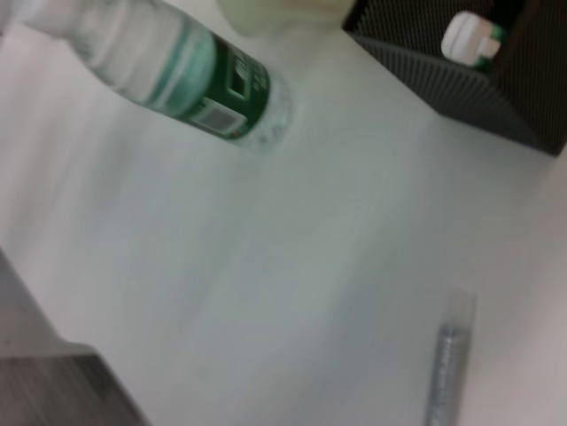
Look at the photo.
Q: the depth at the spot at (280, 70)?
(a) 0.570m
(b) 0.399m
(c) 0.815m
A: b
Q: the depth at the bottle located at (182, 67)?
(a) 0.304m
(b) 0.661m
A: a
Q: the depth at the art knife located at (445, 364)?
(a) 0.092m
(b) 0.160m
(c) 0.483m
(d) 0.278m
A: d
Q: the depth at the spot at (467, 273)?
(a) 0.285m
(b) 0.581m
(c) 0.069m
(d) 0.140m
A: a
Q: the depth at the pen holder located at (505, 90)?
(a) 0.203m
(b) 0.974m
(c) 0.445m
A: a
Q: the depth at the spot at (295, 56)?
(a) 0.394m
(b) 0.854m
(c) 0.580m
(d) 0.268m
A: a
